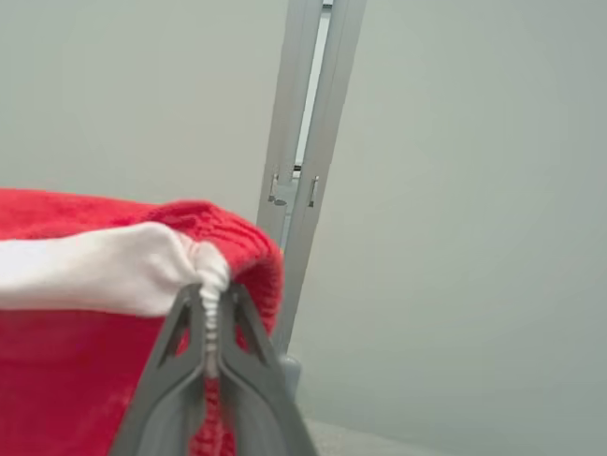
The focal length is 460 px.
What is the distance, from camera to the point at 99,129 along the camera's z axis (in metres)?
0.580

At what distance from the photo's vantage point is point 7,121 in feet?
1.901

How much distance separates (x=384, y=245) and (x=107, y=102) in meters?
0.399

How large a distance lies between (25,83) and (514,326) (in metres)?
0.706

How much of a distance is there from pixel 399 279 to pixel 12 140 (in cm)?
55.9

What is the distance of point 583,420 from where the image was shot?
26.70 inches

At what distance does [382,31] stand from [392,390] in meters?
0.463

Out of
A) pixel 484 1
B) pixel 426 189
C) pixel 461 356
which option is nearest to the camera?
pixel 484 1

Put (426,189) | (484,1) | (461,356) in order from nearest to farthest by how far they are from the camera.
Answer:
(484,1) < (426,189) < (461,356)

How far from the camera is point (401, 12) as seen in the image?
0.540 m

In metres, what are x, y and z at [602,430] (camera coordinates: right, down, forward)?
(0.389, 0.268, 0.681)

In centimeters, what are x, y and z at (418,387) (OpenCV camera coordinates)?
(15.6, 22.1, 67.6)

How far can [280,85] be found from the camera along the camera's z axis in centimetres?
56.3

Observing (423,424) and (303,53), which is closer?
(303,53)

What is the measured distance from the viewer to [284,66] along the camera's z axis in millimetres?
557

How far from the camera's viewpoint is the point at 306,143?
0.584 m

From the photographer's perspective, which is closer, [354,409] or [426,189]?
[426,189]

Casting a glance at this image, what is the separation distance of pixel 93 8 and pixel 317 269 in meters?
0.433

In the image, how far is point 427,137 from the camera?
0.576 metres

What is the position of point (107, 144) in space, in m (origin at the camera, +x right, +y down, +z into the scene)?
(-0.259, -0.113, 0.586)

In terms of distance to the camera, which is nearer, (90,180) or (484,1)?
(484,1)

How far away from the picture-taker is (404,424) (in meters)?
0.695

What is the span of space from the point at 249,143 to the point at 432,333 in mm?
343
